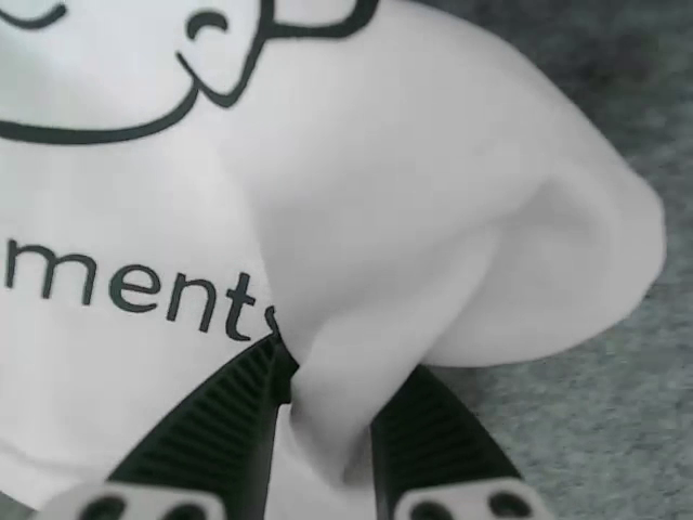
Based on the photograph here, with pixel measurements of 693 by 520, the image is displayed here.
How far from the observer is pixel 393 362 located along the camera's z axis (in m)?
0.112

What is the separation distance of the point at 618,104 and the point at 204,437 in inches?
4.83

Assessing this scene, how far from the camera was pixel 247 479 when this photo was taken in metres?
0.084

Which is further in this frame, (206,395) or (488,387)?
(488,387)

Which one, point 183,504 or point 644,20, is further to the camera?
point 644,20

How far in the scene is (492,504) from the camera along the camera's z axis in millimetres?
76

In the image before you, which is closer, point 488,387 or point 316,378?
point 316,378

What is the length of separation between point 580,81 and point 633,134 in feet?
0.067

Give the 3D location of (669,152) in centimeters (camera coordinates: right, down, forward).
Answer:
(8.2, -2.8, 12.8)

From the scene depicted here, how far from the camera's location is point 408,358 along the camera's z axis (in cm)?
11.2

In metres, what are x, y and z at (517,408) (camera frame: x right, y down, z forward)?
(0.053, 0.049, 0.163)

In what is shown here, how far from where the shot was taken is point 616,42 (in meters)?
0.117

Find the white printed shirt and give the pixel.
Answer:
[412,217]

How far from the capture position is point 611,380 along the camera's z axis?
0.158m

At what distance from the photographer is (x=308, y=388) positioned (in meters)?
0.116

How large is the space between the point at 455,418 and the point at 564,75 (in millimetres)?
86

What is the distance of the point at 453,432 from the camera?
0.093 meters
